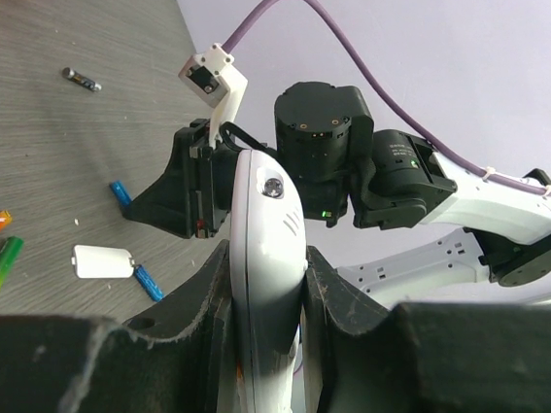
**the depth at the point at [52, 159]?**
316 millimeters

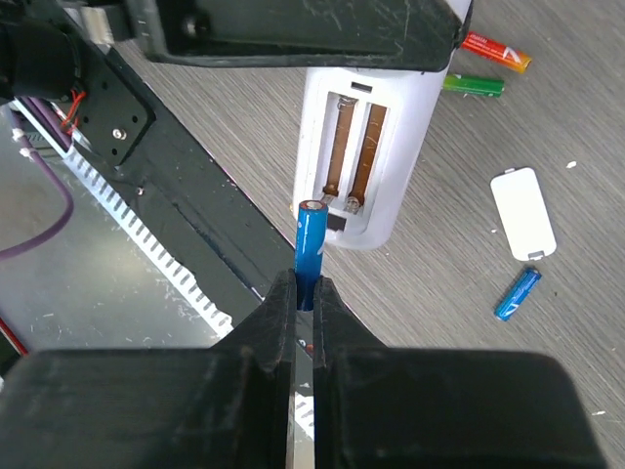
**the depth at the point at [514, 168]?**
252 millimeters

